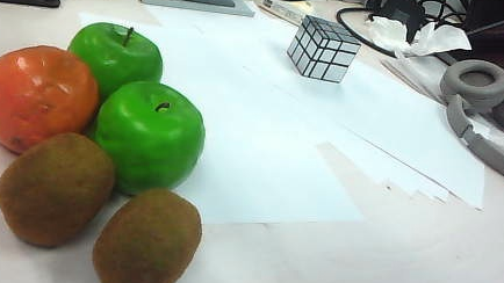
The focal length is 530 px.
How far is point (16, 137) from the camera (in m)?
0.348
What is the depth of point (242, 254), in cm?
37.2
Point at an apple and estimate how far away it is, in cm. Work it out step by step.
Location: (150, 129)
Endpoints: (127, 83), (175, 185)
Size in the image = √((175 − 127)² + (185 − 83)²) = 113 px
Actual size ≈ 7.8 cm
Depth = focal length × actual size ÷ size in the image = 530 × 7.8 ÷ 113 = 36.6 cm
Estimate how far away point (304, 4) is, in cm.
81.3
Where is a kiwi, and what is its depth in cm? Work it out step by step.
Location: (51, 191)
Endpoints: (13, 230), (97, 146)
Size in the image = √((97 − 13)² + (230 − 146)²) = 119 px
Actual size ≈ 6.8 cm
Depth = focal length × actual size ÷ size in the image = 530 × 6.8 ÷ 119 = 30.3 cm
